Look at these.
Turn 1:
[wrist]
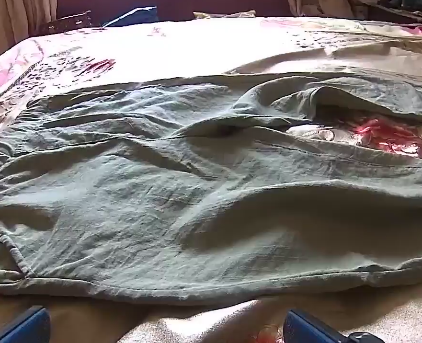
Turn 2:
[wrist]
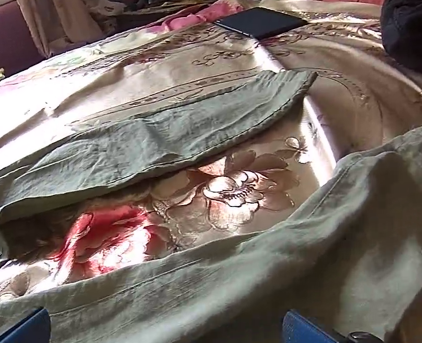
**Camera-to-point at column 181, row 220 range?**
281 millimetres

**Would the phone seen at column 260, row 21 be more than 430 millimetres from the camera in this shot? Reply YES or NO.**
YES

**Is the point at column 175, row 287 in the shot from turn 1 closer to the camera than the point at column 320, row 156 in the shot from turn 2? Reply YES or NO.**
YES

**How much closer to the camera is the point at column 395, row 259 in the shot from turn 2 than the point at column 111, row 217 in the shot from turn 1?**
48 millimetres

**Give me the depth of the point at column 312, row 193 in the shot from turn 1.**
264 millimetres

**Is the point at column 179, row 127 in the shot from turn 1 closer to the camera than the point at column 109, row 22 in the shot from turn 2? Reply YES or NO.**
YES

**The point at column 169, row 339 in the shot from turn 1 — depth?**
174 millimetres

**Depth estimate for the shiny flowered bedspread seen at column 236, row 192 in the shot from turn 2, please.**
300 millimetres

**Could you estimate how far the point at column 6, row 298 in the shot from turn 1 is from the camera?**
203 millimetres

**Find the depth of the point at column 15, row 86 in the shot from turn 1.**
690 millimetres

